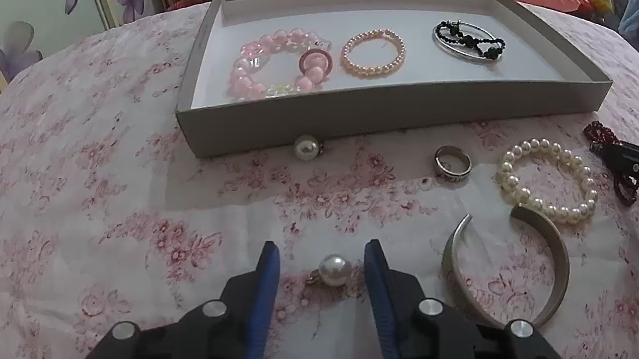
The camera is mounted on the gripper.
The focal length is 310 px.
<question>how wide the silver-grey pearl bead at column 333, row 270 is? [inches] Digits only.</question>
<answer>0.5</answer>
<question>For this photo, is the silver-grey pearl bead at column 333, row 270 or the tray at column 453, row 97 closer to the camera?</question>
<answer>silver-grey pearl bead</answer>
